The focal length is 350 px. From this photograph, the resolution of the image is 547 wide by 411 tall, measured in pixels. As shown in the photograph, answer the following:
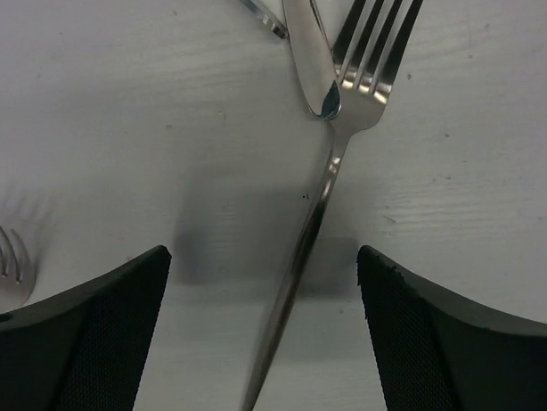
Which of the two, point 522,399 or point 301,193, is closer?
point 522,399

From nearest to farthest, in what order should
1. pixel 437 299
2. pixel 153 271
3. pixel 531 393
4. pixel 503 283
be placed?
pixel 531 393, pixel 437 299, pixel 153 271, pixel 503 283

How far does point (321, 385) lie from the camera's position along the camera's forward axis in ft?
0.573

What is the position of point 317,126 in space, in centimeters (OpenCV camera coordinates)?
(1.7, -3.1, 13.7)

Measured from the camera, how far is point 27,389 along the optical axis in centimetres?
6.7

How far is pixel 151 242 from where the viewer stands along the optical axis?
15.6cm

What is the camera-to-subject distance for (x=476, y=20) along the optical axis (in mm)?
123

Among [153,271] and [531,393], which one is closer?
[531,393]

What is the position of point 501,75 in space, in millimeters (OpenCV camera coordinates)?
(85, -49, 128)

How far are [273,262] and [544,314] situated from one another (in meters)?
0.128

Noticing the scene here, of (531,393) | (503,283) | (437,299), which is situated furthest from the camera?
(503,283)

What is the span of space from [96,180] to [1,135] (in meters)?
0.042

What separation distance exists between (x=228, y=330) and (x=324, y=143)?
0.100 metres

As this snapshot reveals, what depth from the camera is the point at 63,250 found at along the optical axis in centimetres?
16.0

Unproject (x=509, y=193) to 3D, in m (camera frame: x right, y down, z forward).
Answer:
(0.098, -0.005, 0.141)

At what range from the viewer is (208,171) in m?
0.145

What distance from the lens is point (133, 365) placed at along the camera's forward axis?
11.3 centimetres

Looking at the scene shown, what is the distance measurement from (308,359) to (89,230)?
0.395ft

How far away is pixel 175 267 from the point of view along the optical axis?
15.9 cm

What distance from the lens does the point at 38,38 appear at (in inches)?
5.25

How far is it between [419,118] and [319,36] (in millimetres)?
49

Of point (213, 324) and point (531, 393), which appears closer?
point (531, 393)

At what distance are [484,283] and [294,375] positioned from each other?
0.101 m
